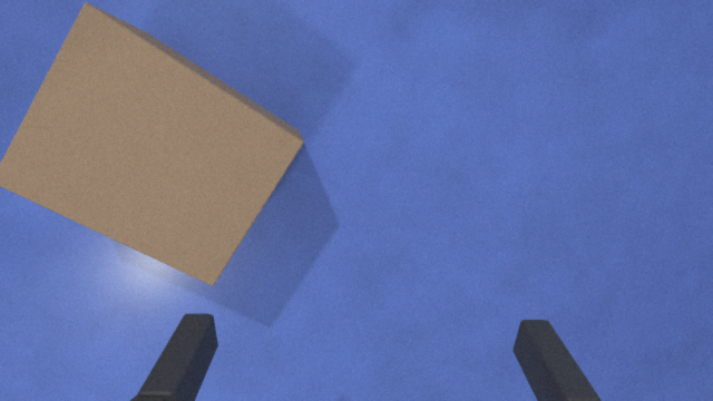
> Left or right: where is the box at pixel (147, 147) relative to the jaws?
left
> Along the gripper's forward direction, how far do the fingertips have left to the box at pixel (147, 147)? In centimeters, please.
9.8
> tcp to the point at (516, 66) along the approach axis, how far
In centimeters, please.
23.3
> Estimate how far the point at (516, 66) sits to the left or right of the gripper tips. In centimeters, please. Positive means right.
12.8
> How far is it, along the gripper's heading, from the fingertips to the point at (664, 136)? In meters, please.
0.250
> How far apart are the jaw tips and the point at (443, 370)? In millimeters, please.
295
